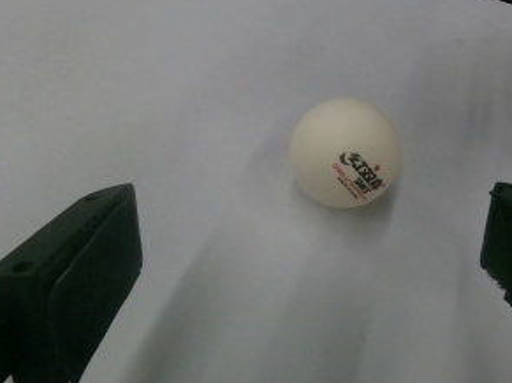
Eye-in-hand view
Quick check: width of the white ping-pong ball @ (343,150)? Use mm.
37 millimeters

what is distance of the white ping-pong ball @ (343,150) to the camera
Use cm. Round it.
12 centimeters

